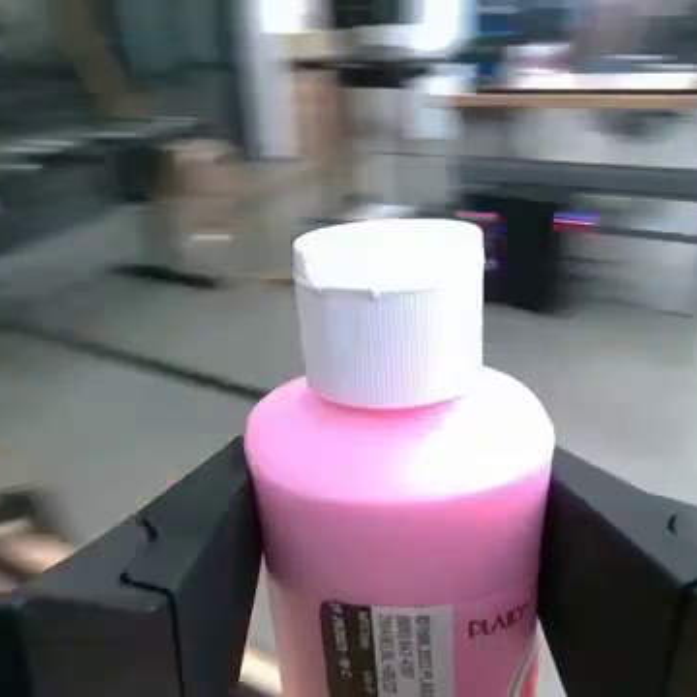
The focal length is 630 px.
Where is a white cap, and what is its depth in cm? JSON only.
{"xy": [388, 272], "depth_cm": 8.2}
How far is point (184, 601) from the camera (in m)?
0.063
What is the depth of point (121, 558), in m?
0.063
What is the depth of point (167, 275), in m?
3.351
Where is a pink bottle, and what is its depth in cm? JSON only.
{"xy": [401, 442], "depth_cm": 8.5}
